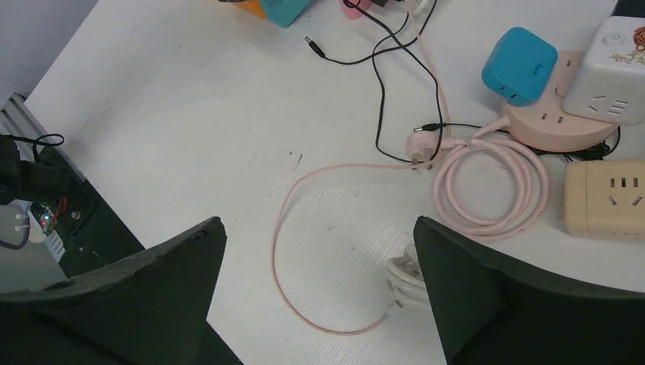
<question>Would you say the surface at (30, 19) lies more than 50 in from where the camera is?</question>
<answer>No.</answer>
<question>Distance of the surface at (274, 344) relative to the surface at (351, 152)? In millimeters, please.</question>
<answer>Estimated: 240 mm.</answer>
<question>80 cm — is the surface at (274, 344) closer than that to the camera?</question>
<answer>Yes.</answer>
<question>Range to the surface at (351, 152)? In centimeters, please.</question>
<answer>It's roughly 39.8 cm from the lens.</answer>
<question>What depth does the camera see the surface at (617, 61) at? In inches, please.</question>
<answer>The depth is 9.2 in.</answer>
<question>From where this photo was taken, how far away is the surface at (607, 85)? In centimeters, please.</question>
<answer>Around 24.4 cm.</answer>
